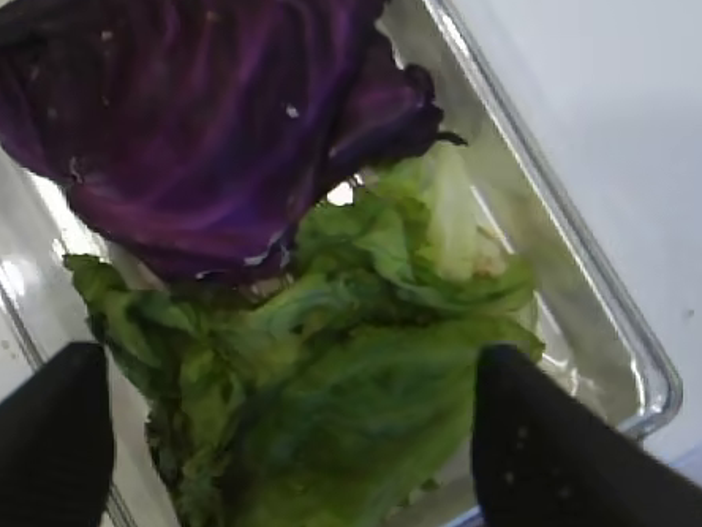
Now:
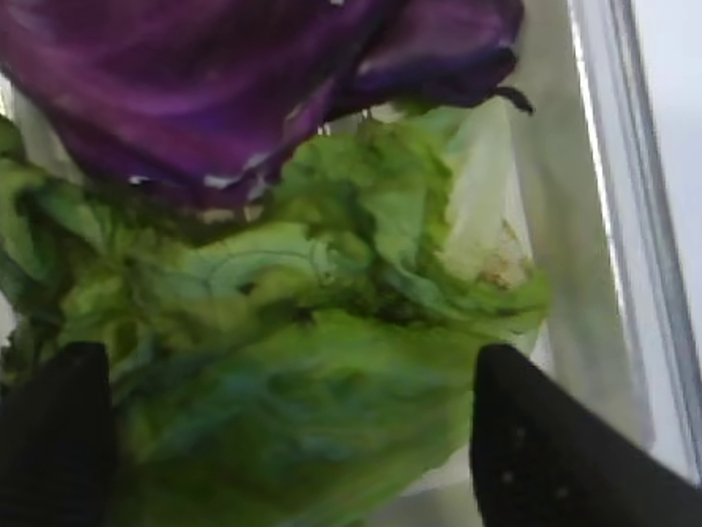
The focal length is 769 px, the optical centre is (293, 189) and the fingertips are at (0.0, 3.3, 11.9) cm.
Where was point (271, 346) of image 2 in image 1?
[325, 363]
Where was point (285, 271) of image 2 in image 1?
[321, 309]
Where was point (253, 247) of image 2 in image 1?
[292, 298]
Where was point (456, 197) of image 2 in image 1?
[436, 221]
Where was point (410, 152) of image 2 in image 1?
[381, 200]
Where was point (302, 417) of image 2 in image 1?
[363, 409]
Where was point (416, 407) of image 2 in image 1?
[446, 381]
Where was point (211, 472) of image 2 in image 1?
[312, 469]
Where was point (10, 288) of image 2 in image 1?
[140, 381]
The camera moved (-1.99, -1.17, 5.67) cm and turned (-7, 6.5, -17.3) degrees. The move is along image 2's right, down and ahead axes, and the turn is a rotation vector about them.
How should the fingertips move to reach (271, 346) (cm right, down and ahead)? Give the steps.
In image 1: (325, 363)
Lens distortion: small
With the camera's turn undone = (325, 363) rotated by (7, -6.5, 17.3) degrees = (201, 257)
Parallax in y = 257 − 346 = -89 px
Pixels from centre = 257 − 189 = 68 px
Depth = (focal length × move down − pixels from centre × move ahead) ÷ parallax = (769 × (-1.17) − 68 × 5.67) ÷ (-89) = (-899.73 − 385.56) ÷ (-89) = -1285.29 ÷ (-89) = 14.4 cm
Right of the camera = (x − centre x) × depth ÷ focal length = (271 − 293) × 14.4 ÷ 769 = -0.4 cm
Down from the camera = (y − centre y) × depth ÷ focal length = (346 − 189) × 14.4 ÷ 769 = 2.9 cm
Offset = (right, down, depth) − fingertips = (-0.4, 2.9, 14.4) − (0.0, 3.3, 11.9) = (-0.4, -0.4, 2.5) cm
Is that point where the fingertips would close? no
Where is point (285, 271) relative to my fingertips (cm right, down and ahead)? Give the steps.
In image 1: (321, 309)
Lens distortion: small
With the camera's turn undone = (321, 309) rotated by (7, -6.5, 17.3) degrees = (212, 206)
Parallax in x = 212 − 285 = -73 px
Pixels from centre = 212 − 293 = -81 px
Depth = (focal length × move right − pixels from centre × move ahead) ÷ parallax = (769 × (-1.99) − (-81) × 5.67) ÷ (-73) = (-1530.31 − (-459.27)) ÷ (-73) = -1071.04 ÷ (-73) = 14.7 cm
Right of the camera = (x − centre x) × depth ÷ focal length = (285 − 293) × 14.7 ÷ 769 = -0.2 cm
Down from the camera = (y − centre y) × depth ÷ focal length = (271 − 189) × 14.7 ÷ 769 = 1.6 cm
Offset = (right, down, depth) − fingertips = (-0.2, 1.6, 14.7) − (0.0, 3.3, 11.9) = (-0.2, -1.7, 2.8) cm
Is that point where the fingertips would close? no
